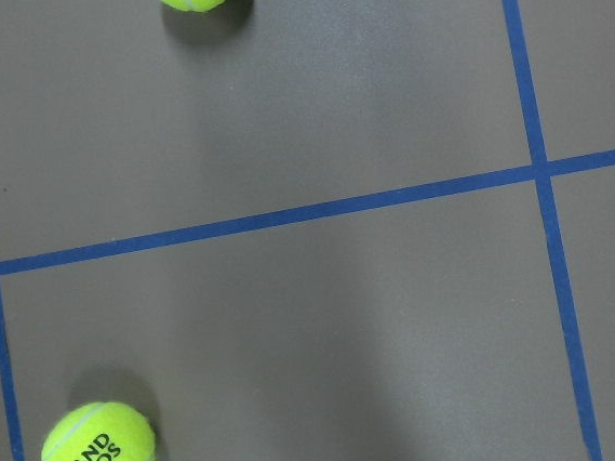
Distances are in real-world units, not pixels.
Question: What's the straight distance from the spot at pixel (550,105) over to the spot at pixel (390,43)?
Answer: Roughly 11.6 cm.

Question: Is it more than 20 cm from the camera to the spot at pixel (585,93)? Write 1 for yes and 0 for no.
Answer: 1

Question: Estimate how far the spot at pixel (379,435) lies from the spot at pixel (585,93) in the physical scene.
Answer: Roughly 27.0 cm.

